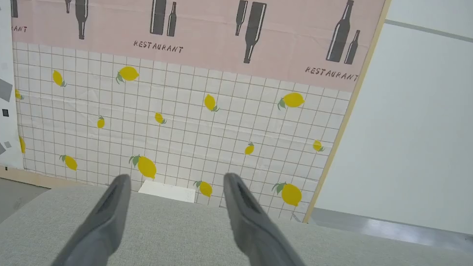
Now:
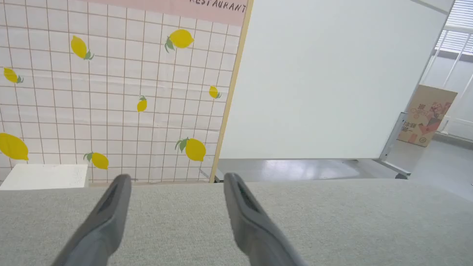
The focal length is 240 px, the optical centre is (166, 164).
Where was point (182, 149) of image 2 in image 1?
[278, 191]
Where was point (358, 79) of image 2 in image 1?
out of view
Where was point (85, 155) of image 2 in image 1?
[195, 182]
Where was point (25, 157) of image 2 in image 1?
[152, 176]
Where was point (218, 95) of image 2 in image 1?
[321, 149]
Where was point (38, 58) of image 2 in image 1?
[179, 108]
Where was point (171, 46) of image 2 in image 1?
[283, 105]
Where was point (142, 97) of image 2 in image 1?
[250, 143]
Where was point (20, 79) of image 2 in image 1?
[164, 121]
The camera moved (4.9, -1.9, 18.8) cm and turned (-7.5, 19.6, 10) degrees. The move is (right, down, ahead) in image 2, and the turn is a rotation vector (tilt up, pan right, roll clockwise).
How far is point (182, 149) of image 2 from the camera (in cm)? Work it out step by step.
Same point in image 1: (278, 191)
Lens distortion: small
Corrected for the turn = (278, 191) rotated by (7.5, -19.6, -10) degrees = (189, 147)
Parallax in x = 189 - 182 = 7 px, too small to triangulate
Depth ≈ 86.4 cm
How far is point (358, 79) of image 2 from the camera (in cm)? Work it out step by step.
Same point in image 1: out of view, so can't triangulate
Depth ≈ 112.4 cm
